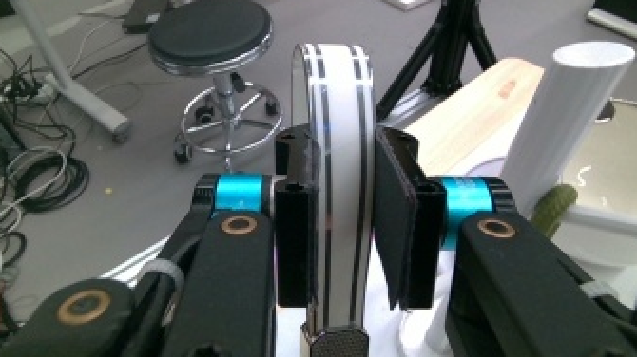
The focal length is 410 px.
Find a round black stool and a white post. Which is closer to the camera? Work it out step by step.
Round black stool: at (210, 33), depth ≈ 102.3 cm
White post: at (571, 114), depth ≈ 13.5 cm
Depths: 13.5 < 102.3
Answer: white post
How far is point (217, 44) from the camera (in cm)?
98.2
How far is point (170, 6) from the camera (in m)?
1.97
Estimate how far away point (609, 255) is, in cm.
29.8
